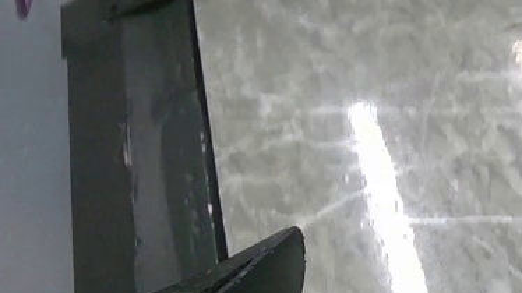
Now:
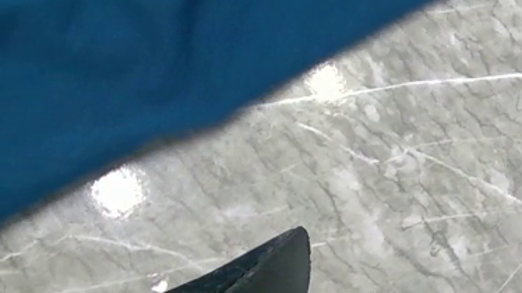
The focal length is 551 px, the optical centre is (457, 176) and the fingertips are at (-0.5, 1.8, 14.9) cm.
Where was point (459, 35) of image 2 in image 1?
out of view
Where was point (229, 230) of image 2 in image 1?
out of view
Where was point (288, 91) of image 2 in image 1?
[471, 209]
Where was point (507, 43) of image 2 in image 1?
out of view
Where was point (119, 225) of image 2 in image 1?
[334, 287]
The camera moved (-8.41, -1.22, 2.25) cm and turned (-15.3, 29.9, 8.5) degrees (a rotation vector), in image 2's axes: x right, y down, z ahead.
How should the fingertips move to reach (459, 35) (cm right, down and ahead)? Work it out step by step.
In image 1: out of view, so can't triangulate
Estimated depth ≈ 31.1 cm
Right of the camera = (x − centre x) × depth ÷ focal length = (459 − 457) × 31.1 ÷ 551 = 0.1 cm
Down from the camera = (y − centre y) × depth ÷ focal length = (35 − 176) × 31.1 ÷ 551 = -8.0 cm
Offset = (right, down, depth) − fingertips = (0.1, -8.0, 31.1) − (-0.5, 1.8, 14.9) = (0.6, -9.8, 16.2) cm
Would closing now pinch that exact spot? no
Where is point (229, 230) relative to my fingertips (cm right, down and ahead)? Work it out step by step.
In image 1: out of view, so can't triangulate
Estimated depth ≈ 27.2 cm
Right of the camera = (x − centre x) × depth ÷ focal length = (229 − 457) × 27.2 ÷ 551 = -11.3 cm
Down from the camera = (y − centre y) × depth ÷ focal length = (230 − 176) × 27.2 ÷ 551 = 2.7 cm
Offset = (right, down, depth) − fingertips = (-11.3, 2.7, 27.2) − (-0.5, 1.8, 14.9) = (-10.8, 0.9, 12.3) cm
Would closing now pinch that exact spot? no
